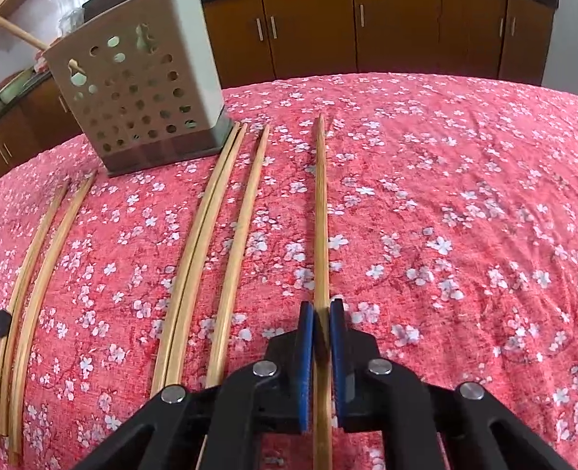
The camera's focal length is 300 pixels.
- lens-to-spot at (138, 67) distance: 168 mm
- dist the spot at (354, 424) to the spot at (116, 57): 242 mm
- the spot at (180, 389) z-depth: 66 mm
